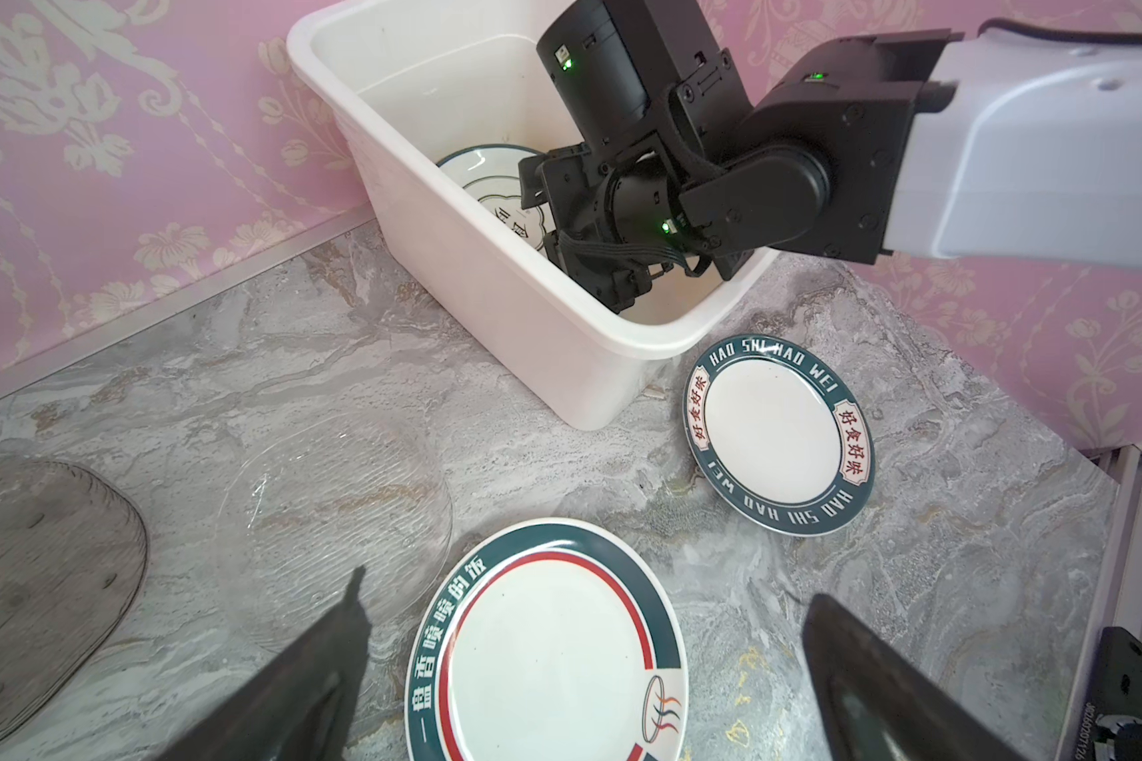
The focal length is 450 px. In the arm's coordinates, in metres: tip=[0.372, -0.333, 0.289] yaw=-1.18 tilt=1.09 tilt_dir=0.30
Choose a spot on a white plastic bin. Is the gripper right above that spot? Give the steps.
White plastic bin: pixel (420, 58)
Going straight down, the gripper lands at: (517, 679)
Offset right in the image ≈ -0.122 m
Offset up in the image ≈ 0.404 m
Image right, in the arm's axes = (cos(yaw), sin(yaw)) = (cos(-1.18), sin(-1.18)) = (0.381, -0.925)
Image up, in the arm's axes = (-sin(yaw), cos(yaw)) = (0.925, 0.381)
Move = offset right · image right + offset up · image up = -0.122 · (0.381, -0.925) + 0.404 · (0.925, 0.381) = (0.327, 0.267) m
New position = tip + move = (0.372, -0.333) + (0.327, 0.267) = (0.699, -0.066) m
Length of the move = √(0.327² + 0.267²) = 0.422 m
Lined up (within 0.02 m)? 0.422 ≥ 0.02, so no
